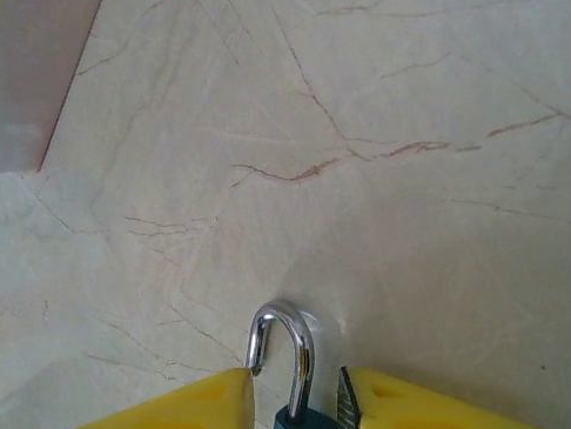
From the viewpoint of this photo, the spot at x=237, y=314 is 11.9 cm away.
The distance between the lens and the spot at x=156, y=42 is 12.3 cm.
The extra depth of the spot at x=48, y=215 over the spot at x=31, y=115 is 2.4 cm.
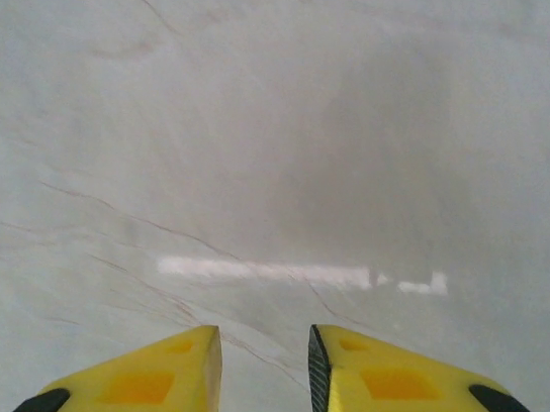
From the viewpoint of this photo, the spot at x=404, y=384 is 7.3 cm away.
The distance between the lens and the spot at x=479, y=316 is 11.9 cm.
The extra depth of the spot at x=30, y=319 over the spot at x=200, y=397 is 9.9 cm.
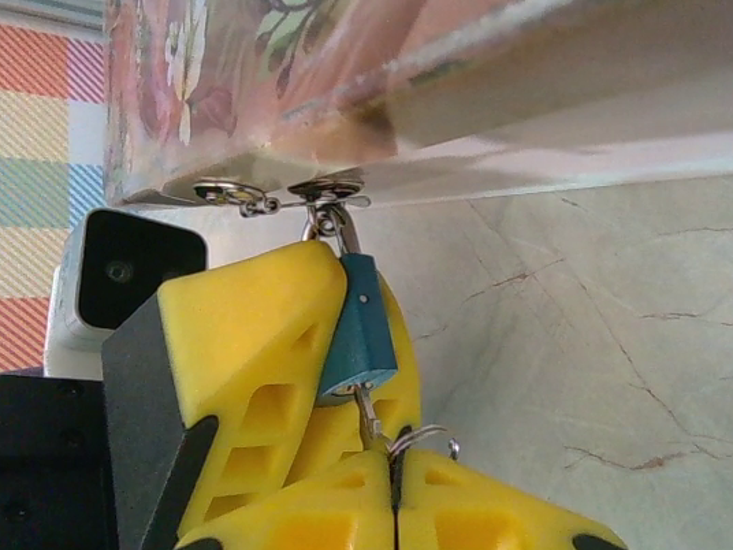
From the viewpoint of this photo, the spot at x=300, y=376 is 10.1 cm away.
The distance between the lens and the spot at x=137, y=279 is 17.5 cm.
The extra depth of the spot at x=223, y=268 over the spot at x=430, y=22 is 6.8 cm.
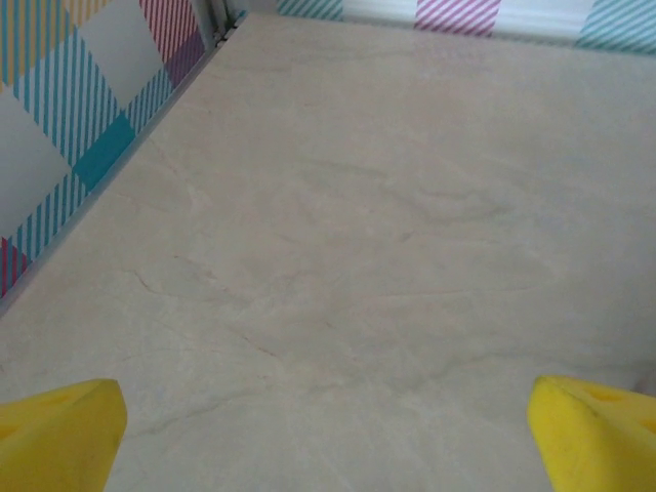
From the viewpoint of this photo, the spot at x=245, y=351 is 25.6 cm away.
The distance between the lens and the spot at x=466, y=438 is 22.0 cm.
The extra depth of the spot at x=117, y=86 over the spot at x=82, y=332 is 13.8 cm.
